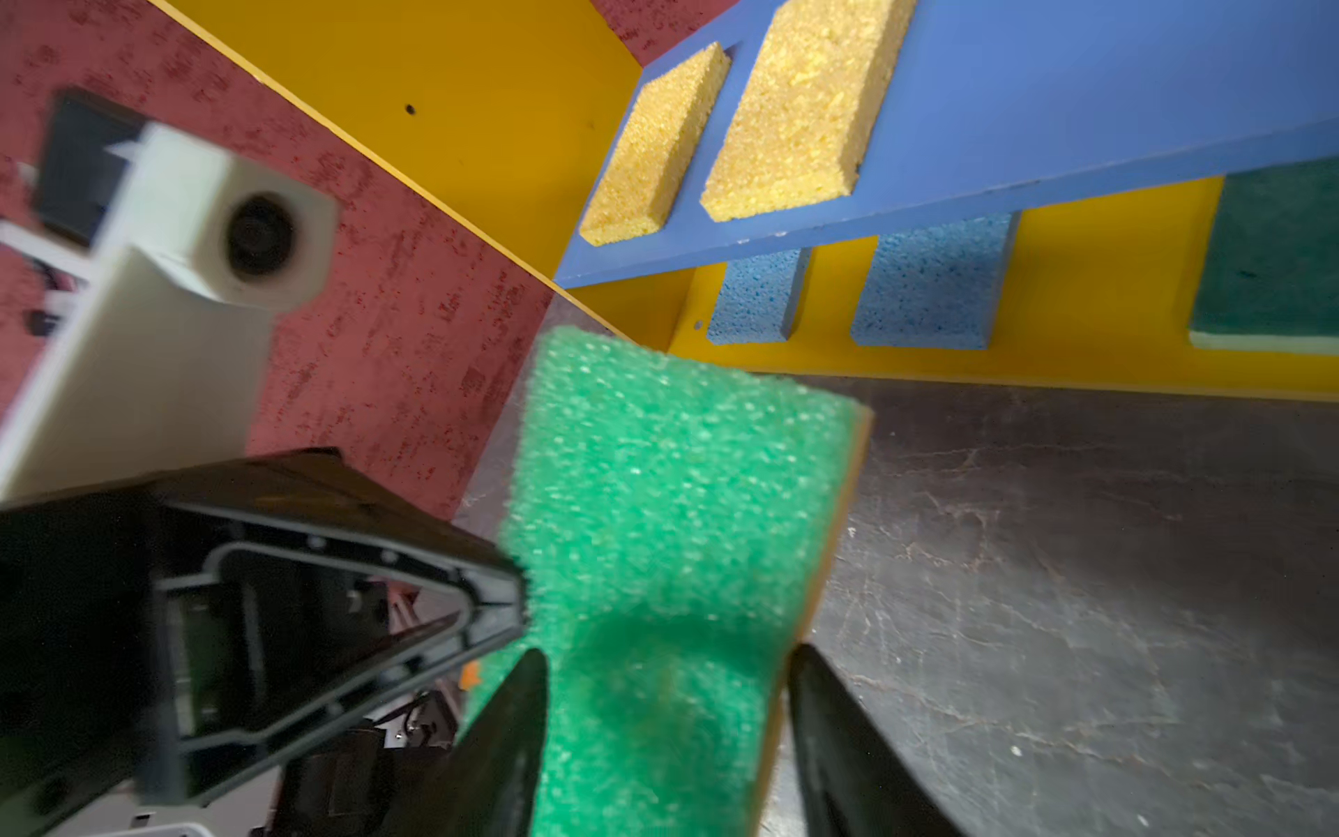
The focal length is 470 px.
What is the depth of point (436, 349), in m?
0.68
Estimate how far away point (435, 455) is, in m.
0.70
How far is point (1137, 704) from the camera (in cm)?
18.4
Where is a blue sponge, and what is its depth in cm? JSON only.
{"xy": [936, 271], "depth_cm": 27.7}
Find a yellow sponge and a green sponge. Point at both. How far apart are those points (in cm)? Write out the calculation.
Yellow sponge: pixel (792, 152), depth ≈ 20.1 cm
Green sponge: pixel (685, 469), depth ≈ 9.6 cm
Gap across the image ≈ 12.4 cm
Depth gap = 20.1 - 9.6 = 10.5 cm
Total distance = √(gap across the image² + depth gap²) = √(12.4² + 10.5²) = 16.2 cm
